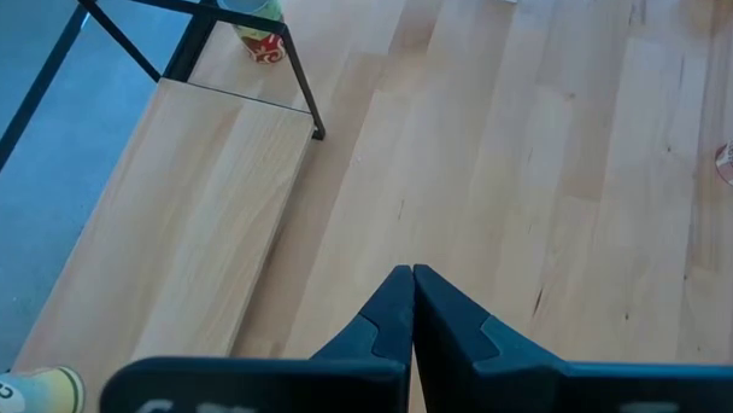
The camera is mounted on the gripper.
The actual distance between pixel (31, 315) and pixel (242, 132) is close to 140.5 cm.
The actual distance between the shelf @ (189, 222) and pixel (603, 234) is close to 44.1 cm.
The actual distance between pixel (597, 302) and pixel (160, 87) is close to 54.0 cm.
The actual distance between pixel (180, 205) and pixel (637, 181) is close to 50.2 cm.
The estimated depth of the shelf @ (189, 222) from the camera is 41.0 cm.
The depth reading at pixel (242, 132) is 43.5 cm.
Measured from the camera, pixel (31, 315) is 131.8 cm away.
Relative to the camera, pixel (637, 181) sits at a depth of 42.9 cm.
